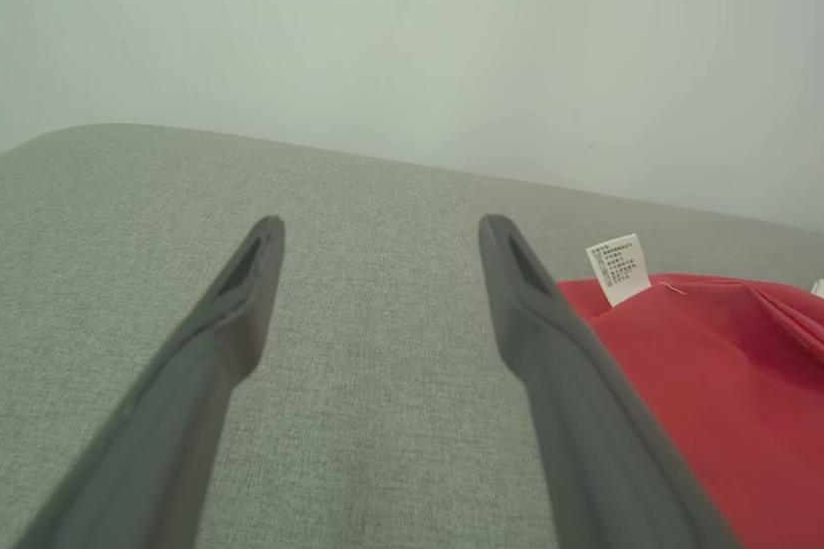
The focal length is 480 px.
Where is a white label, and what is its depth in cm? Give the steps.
Pixel: (618, 260)
Opposite edges: (597, 278), (645, 261)
Size in pixels = √((645 − 597)² + (278 − 261)²) = 51 px
Actual size ≈ 2.8 cm
Distance = focal length × actual size ÷ size in pixels = 480 × 2.8 ÷ 51 = 26.4 cm
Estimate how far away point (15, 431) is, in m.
0.187
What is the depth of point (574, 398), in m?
0.068
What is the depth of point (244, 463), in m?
0.190
